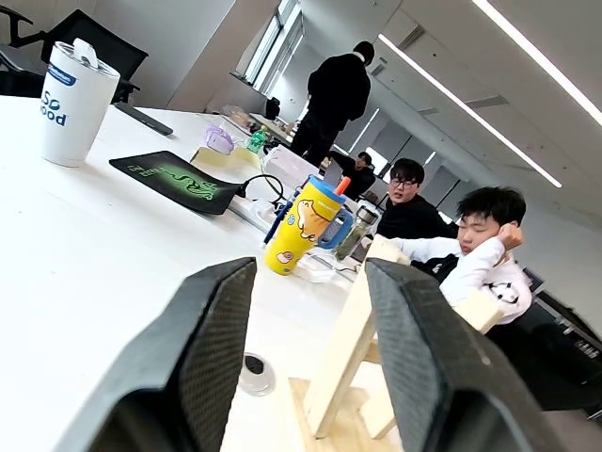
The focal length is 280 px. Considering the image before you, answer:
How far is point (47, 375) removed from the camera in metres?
0.227

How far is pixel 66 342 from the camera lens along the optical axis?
0.255m

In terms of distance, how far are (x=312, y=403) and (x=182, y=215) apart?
0.427 meters

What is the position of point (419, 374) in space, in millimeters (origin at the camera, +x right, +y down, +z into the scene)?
(24, 27, 61)

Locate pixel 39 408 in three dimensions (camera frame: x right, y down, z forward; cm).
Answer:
(-19.8, 11.9, 20.7)

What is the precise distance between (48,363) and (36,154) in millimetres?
391

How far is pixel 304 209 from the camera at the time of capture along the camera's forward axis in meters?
0.541

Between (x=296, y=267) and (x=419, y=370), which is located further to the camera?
(x=296, y=267)

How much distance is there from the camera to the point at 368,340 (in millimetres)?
258

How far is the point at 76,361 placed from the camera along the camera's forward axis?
0.814ft

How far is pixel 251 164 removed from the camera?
1183 mm

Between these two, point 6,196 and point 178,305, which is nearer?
point 178,305

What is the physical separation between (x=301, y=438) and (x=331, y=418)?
0.039 meters

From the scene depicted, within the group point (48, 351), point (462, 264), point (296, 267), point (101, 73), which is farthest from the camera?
point (462, 264)

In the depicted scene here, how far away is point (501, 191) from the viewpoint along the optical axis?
1014mm

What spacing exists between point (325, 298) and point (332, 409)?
32.9 cm

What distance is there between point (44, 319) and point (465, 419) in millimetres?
344

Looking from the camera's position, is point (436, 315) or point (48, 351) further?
point (48, 351)

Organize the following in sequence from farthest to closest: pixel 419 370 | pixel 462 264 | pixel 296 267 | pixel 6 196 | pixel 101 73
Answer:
pixel 462 264
pixel 296 267
pixel 101 73
pixel 6 196
pixel 419 370

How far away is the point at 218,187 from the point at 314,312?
0.434 metres

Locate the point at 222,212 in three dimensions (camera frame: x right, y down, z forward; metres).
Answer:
(-0.186, -0.076, 0.624)

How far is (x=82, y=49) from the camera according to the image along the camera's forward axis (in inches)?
15.71

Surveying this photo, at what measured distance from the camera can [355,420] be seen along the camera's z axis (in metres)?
0.332
